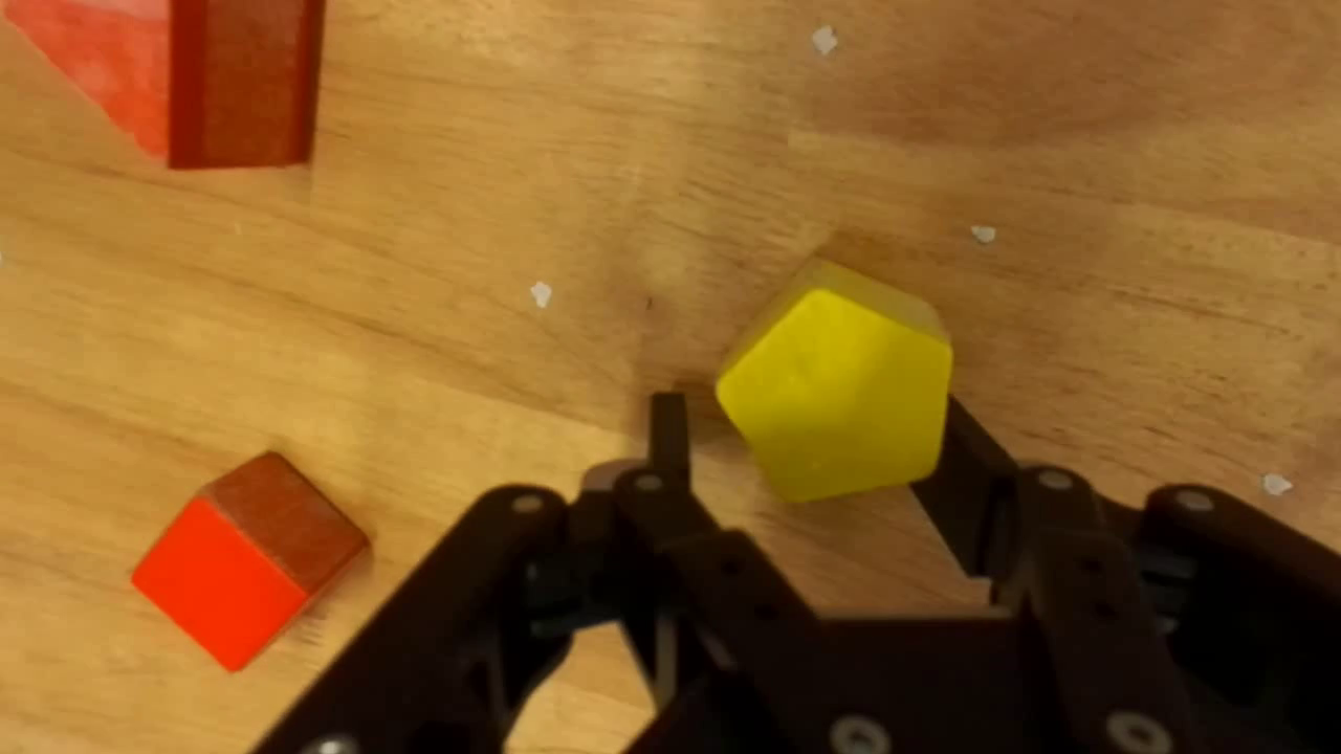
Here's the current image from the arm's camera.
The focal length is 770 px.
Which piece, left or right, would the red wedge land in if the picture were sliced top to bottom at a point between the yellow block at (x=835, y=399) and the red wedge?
Left
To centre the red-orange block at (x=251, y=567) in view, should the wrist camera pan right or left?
Left
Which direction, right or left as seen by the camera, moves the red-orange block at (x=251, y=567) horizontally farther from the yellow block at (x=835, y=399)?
Left
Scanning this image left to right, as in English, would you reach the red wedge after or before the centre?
Before
